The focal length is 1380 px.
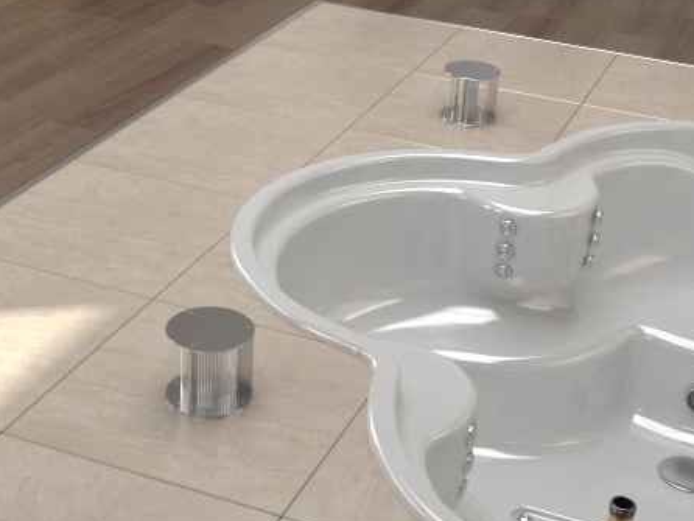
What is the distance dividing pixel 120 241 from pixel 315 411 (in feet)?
2.40

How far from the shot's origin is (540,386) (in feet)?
11.0

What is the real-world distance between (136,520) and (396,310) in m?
1.43

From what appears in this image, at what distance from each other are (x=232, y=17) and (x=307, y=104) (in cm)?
77

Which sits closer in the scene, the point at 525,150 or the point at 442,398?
the point at 442,398

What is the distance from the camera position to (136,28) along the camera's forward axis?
4.15 m

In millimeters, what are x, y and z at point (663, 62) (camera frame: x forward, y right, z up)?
(4141, 960, 599)

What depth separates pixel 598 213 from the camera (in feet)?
11.0

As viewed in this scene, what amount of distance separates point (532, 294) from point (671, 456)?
521 mm

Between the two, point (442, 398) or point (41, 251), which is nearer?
point (442, 398)

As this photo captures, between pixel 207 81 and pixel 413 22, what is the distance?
876 millimetres

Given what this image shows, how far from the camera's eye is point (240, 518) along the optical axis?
2.11m

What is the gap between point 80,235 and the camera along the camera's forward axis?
2.91m

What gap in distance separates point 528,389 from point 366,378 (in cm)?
97

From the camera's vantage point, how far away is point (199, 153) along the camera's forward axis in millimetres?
3334

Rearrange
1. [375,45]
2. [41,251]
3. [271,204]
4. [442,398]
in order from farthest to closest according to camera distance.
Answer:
[375,45] → [271,204] → [41,251] → [442,398]

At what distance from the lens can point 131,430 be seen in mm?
2296

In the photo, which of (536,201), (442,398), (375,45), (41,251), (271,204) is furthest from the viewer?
(375,45)

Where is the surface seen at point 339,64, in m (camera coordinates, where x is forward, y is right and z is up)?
(3.96, -0.02, 0.57)

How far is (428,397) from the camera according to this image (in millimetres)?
2521

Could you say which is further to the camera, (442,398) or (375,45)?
(375,45)

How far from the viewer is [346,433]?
7.61ft

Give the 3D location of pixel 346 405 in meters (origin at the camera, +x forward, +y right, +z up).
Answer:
(2.40, 0.00, -0.25)
